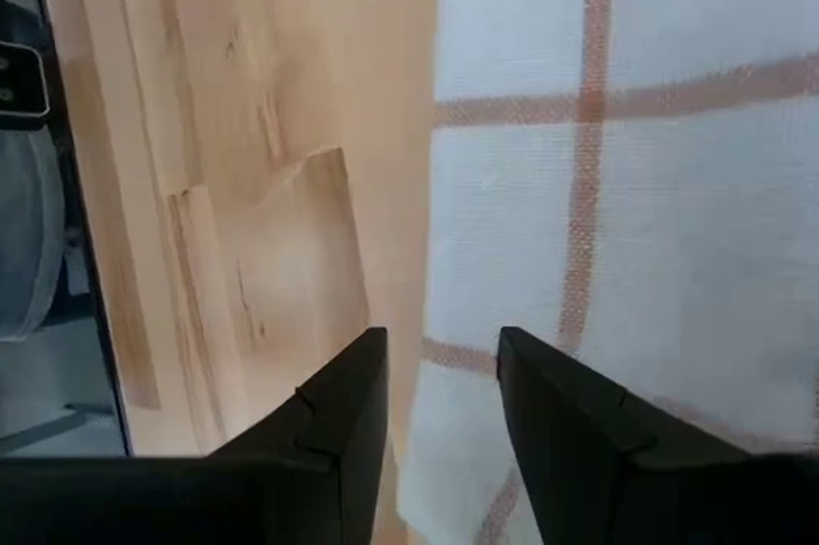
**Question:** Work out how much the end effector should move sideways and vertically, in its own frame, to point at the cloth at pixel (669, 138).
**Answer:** 5.3 cm to the right, then 4.2 cm up

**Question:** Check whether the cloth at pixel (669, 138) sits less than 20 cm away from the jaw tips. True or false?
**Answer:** True

